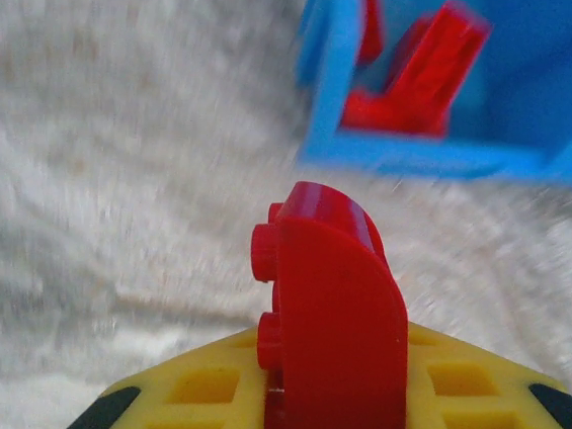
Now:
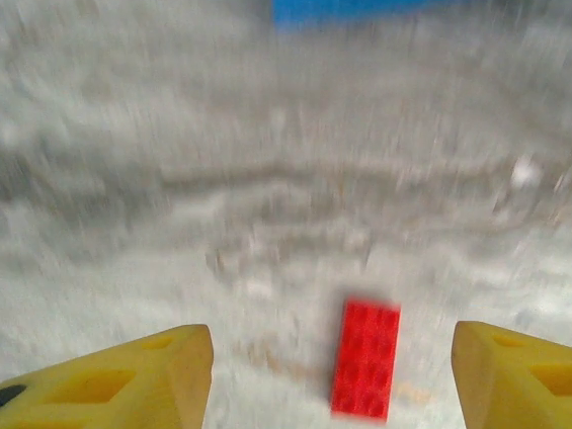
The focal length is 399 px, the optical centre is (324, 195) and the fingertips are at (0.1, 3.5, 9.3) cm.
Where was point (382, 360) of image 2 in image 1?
out of view
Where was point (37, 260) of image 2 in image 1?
out of view
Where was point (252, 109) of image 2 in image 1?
[240, 241]
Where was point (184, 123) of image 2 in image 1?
[159, 236]
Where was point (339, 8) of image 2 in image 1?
[380, 166]
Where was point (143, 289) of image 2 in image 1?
[53, 426]
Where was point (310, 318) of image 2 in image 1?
out of view
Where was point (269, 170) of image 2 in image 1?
[238, 318]
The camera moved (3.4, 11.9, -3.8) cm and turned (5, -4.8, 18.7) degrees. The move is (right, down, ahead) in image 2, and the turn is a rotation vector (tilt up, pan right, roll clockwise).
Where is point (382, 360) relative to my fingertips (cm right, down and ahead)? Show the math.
Match in image 1: out of view, so can't triangulate
Depth ≈ 22.7 cm
Right of the camera = (x - centre x) * depth / focal length = (382 - 324) * 22.7 / 399 = 3.3 cm
Down from the camera = (y - centre y) * depth / focal length = (360 - 195) * 22.7 / 399 = 9.4 cm
From the fingertips = (right, down, depth) - fingertips = (3.3, 9.4, 22.7) - (0.1, 3.5, 9.3) = (3.2, 5.9, 13.4) cm
If I closed now, would that point be between the fingertips? no
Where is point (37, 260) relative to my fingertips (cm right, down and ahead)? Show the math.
Match in image 1: out of view, so can't triangulate
Depth ≈ 24.2 cm
Right of the camera ≈ -17.7 cm
Down from the camera ≈ 4.0 cm
From the fingertips = (right, down, depth) - fingertips = (-17.7, 4.0, 24.2) - (0.1, 3.5, 9.3) = (-17.8, 0.5, 14.9) cm
If I closed now, would that point be between the fingertips? no
